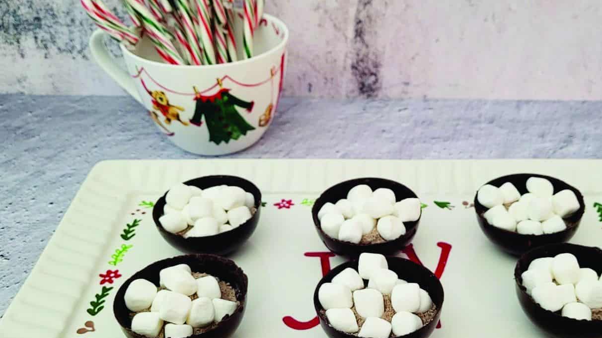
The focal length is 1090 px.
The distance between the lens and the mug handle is 29 in.
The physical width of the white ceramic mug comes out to 5 in.
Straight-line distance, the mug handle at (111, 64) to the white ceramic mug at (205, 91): 3 in.
